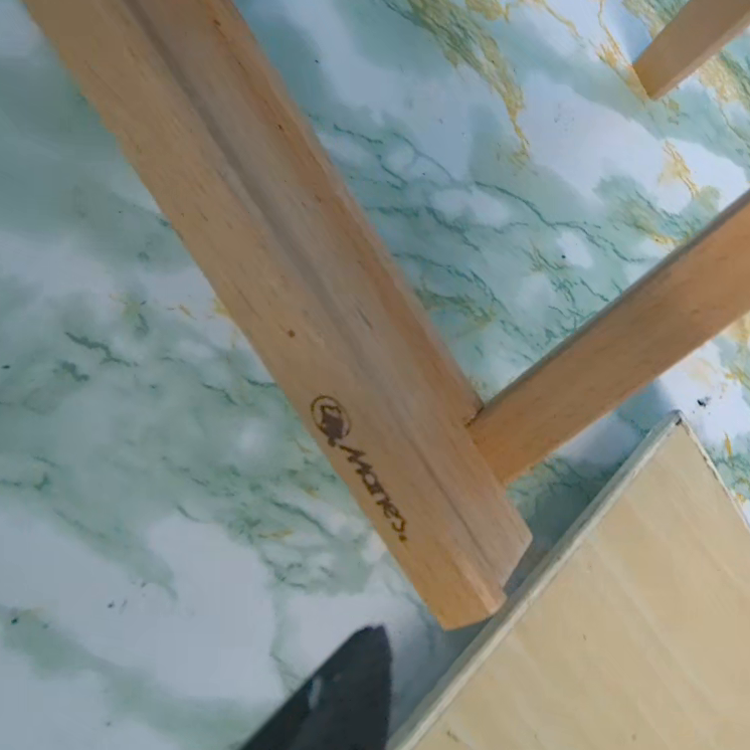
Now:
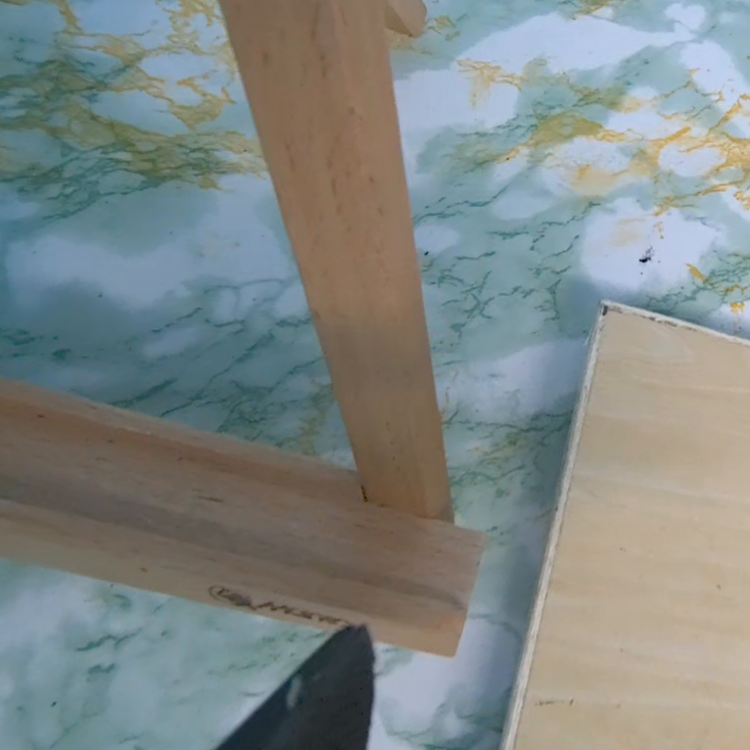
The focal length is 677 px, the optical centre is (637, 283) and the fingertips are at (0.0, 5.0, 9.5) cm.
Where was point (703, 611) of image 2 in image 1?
out of view
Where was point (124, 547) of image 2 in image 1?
[298, 302]
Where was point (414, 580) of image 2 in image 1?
[476, 535]
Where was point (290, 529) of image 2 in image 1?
[406, 400]
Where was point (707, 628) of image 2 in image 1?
out of view
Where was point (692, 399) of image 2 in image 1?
[697, 551]
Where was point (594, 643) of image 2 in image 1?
[517, 709]
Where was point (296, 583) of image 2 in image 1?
[390, 453]
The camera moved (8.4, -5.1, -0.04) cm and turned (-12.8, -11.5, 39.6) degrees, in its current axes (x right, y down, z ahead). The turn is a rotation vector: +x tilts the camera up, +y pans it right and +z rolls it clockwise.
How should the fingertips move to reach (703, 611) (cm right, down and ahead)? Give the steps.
Match in image 1: out of view, so can't triangulate
Depth ≈ 23.1 cm
Right of the camera ≈ 2.2 cm
Down from the camera ≈ 10.5 cm
Offset = (right, down, depth) − fingertips = (2.2, 10.5, 23.1) − (0.0, 5.0, 9.5) = (2.2, 5.5, 13.6) cm
Is that point where the fingertips would close? no
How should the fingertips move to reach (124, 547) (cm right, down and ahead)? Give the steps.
Match in image 1: (298, 302)
Lens distortion: small
With the camera's turn undone = (298, 302) rotated by (12.8, 11.5, -39.6) degrees = (481, 318)
Disparity in x = 481 − 124 = 357 px
Pixels from centre = 481 − 637 = -156 px
Depth = (focal length × move right − pixels from centre × move ahead) / disparity = (677 × 8.4 − (-156) × (-0.04)) / 357 = (5686.8 − 6.24) / 357 = 5680.56 / 357 = 15.9 cm
Right of the camera ≈ -12.1 cm
Down from the camera ≈ 5.8 cm
Offset = (right, down, depth) − fingertips = (-12.1, 5.8, 15.9) − (0.0, 5.0, 9.5) = (-12.1, 0.8, 6.4) cm
Is that point where the fingertips would close? no
